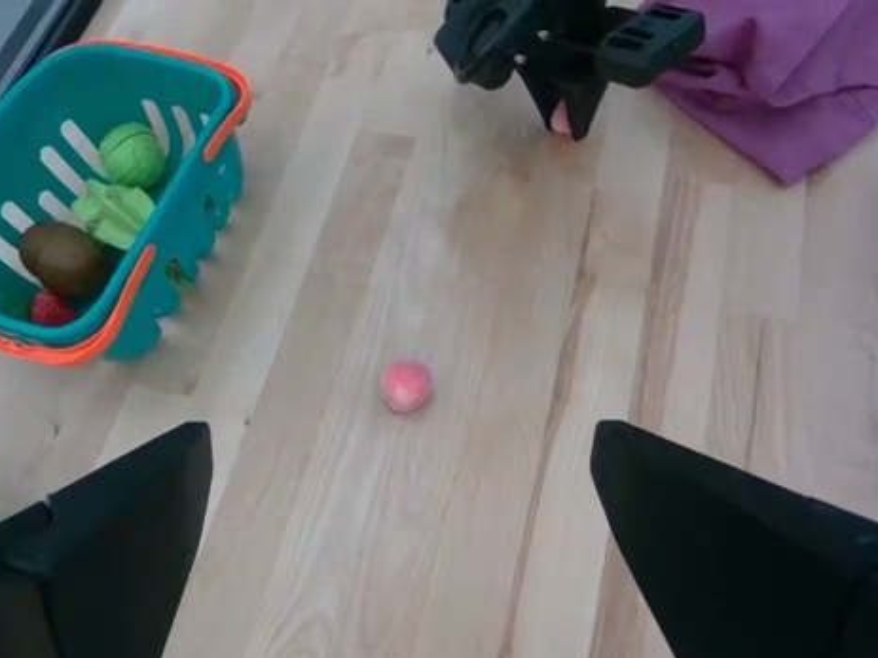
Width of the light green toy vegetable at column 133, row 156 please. About 4.5 cm
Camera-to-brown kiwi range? About 42.8 cm
